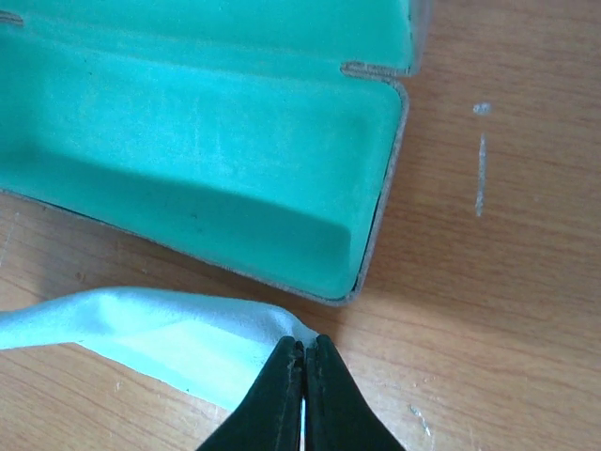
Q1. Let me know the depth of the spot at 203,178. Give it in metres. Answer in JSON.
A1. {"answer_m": 0.132}

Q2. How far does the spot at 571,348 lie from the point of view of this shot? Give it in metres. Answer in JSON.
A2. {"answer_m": 0.105}

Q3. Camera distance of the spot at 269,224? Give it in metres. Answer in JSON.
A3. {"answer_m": 0.124}

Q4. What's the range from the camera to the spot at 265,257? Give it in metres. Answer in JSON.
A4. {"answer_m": 0.117}

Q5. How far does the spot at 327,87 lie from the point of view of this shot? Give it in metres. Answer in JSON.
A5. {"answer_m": 0.109}

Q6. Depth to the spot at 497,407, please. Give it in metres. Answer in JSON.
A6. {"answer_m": 0.112}

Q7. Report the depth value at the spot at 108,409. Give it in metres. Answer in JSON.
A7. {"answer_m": 0.157}

